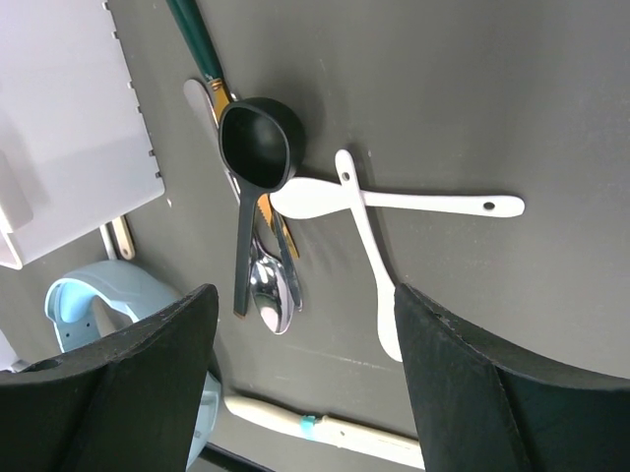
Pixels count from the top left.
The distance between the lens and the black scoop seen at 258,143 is 0.208m.
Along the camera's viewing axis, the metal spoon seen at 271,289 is 0.256m out.
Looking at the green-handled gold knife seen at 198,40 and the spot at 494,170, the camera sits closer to the spot at 494,170.
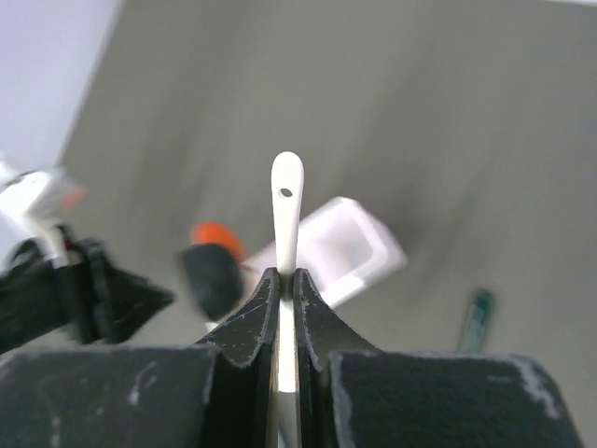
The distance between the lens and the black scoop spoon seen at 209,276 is 0.201m.
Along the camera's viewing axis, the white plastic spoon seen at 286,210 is 0.124m out.
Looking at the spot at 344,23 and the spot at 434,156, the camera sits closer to the spot at 434,156.
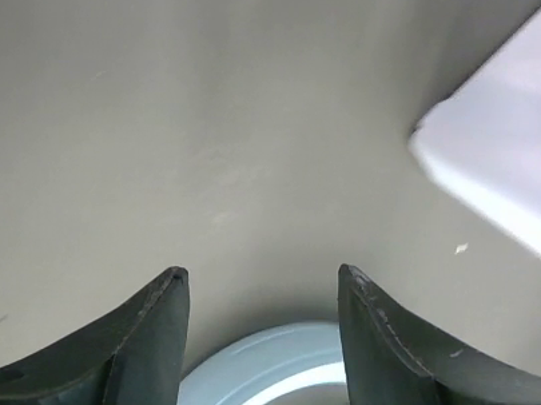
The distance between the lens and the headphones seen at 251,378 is 0.261m.
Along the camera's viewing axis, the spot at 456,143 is 0.248m out.
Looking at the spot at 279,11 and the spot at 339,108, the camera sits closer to the spot at 279,11.
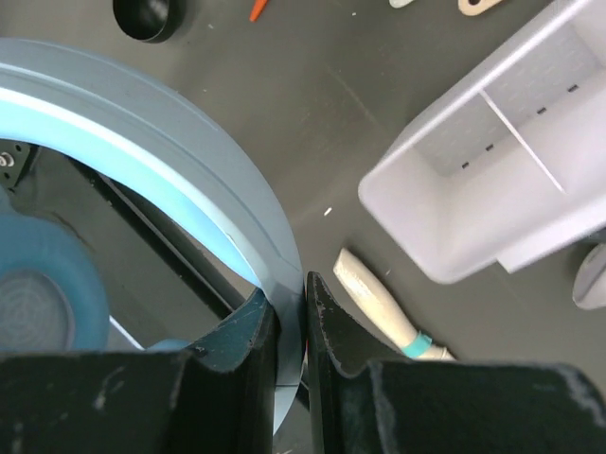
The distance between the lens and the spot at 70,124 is 0.088m.
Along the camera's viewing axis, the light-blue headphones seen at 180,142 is 0.096m out.
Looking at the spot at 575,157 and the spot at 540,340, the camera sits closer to the spot at 575,157.
